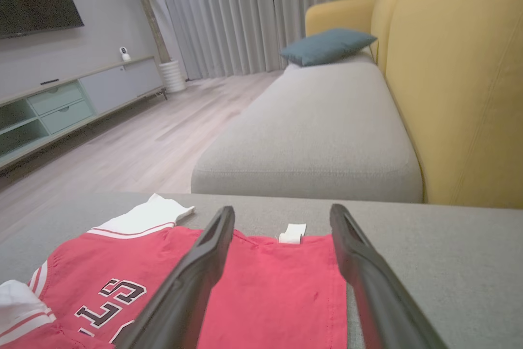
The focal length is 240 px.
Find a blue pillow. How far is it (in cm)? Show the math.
Location: (330, 45)
Endpoints: (288, 60), (367, 33)
Span in the image = sqrt((367 - 288)^2 + (60 - 33)^2) = 83 px
Physical span: about 49.7 cm
Depth = focal length * physical span / span in the image = 240 * 49.7 / 83 = 143.7 cm
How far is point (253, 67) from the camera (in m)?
3.51
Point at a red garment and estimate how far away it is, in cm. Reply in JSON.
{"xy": [277, 308], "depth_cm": 22.7}
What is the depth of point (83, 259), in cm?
31.4
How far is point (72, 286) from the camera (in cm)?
27.9
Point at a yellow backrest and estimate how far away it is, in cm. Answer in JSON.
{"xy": [488, 61], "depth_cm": 31.0}
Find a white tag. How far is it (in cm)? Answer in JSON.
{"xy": [292, 235], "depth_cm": 28.7}
